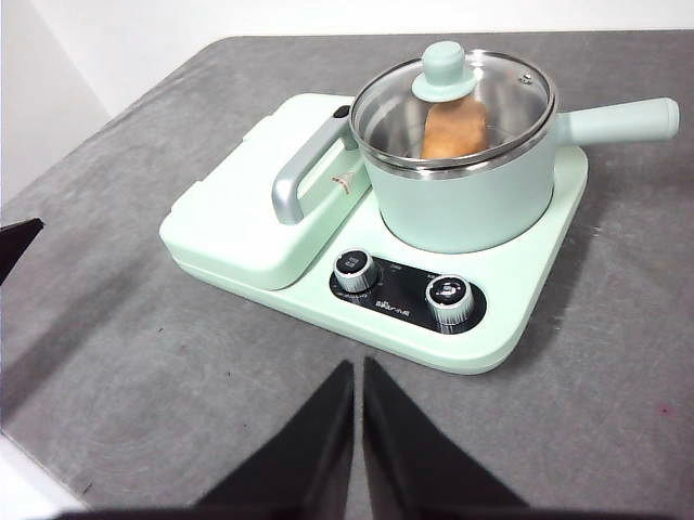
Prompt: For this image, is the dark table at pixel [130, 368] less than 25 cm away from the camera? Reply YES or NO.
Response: NO.

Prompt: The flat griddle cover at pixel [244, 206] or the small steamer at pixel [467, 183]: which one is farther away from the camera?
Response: The flat griddle cover.

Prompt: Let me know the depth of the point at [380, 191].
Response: 40.3 cm.

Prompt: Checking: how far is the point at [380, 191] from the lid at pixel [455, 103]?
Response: 8.9 cm.

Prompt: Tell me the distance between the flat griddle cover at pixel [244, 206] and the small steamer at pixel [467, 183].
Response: 22.3 cm.

